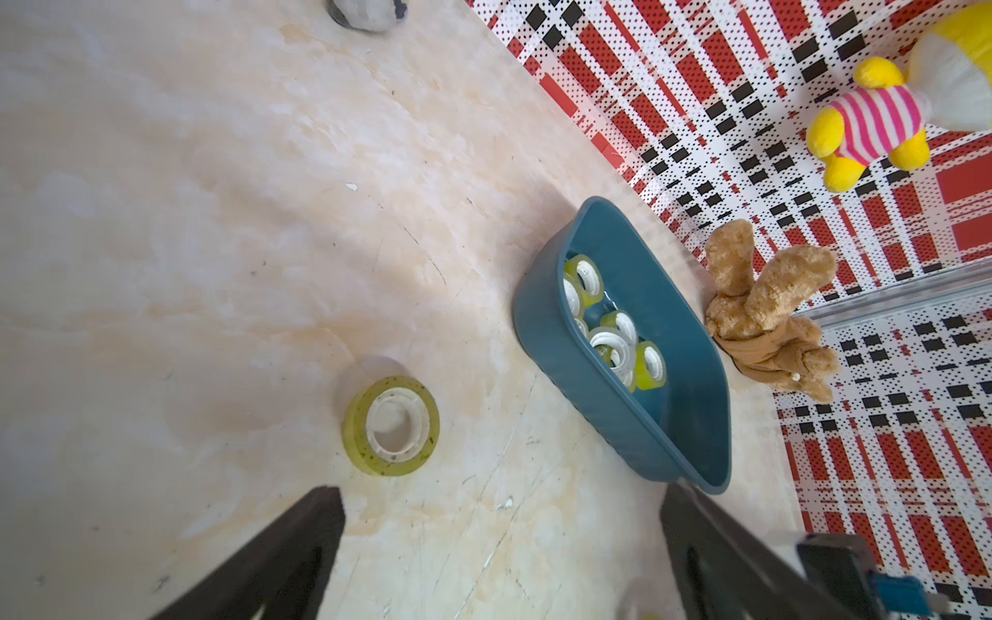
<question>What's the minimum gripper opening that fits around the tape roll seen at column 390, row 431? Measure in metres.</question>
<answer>0.050 metres</answer>
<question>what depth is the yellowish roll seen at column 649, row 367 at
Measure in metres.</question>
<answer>0.396 metres</answer>
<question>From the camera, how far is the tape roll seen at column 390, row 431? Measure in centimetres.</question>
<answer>19.5 centimetres</answer>
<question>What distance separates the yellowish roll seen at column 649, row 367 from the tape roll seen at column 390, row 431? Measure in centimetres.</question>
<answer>30.6 centimetres</answer>
